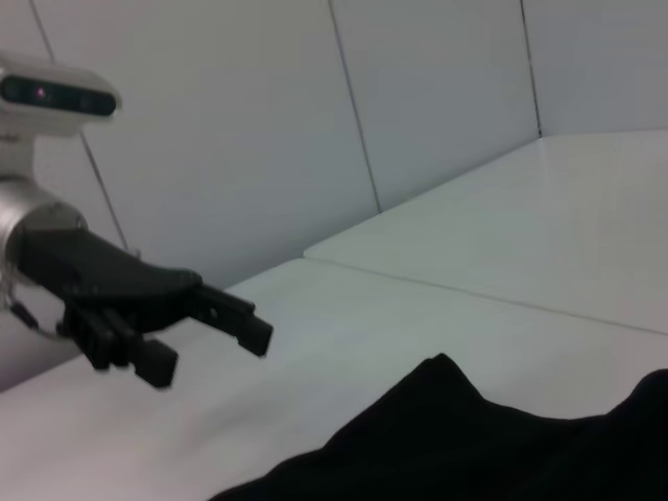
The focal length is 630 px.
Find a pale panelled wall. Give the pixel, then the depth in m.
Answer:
[439,93], 1.090 m

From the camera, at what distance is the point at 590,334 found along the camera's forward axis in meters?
0.50

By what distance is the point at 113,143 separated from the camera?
80.7cm

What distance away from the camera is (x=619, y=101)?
1.08 metres

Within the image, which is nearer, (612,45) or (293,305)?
(293,305)

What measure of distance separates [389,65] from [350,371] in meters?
0.62

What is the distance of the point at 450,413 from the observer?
1.460ft

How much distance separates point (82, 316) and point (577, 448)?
304 mm

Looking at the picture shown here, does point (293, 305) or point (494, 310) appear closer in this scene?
point (494, 310)

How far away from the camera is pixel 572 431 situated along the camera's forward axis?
396 mm

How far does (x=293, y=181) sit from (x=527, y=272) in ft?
1.41

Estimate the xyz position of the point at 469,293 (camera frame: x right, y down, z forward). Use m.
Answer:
(0.131, 0.043, 0.644)

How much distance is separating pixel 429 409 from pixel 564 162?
684 millimetres

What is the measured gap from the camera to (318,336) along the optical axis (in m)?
0.65

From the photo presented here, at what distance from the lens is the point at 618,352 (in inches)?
18.39

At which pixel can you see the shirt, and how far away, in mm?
(470, 438), 417 mm

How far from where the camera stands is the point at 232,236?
36.17 inches

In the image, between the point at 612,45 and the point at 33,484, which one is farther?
the point at 612,45

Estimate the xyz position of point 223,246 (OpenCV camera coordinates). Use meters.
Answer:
(-0.169, -0.007, 0.914)
